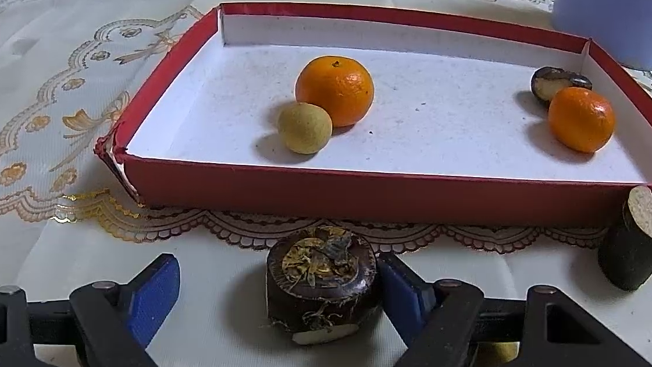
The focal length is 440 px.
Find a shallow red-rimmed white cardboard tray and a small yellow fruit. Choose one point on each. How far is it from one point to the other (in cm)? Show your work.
Shallow red-rimmed white cardboard tray: pixel (454, 139), depth ≈ 23.2 cm
Small yellow fruit: pixel (305, 129), depth ≈ 21.1 cm
Offset in the image plane ≈ 8.6 cm
Depth offset = 23.2 - 21.1 = 2.1 cm
Straight-line distance = √(offset in the image plane² + depth offset²) = √(8.6² + 2.1²) = 8.9 cm
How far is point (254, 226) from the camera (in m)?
0.18
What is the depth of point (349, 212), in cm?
17.9
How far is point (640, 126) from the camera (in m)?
0.22
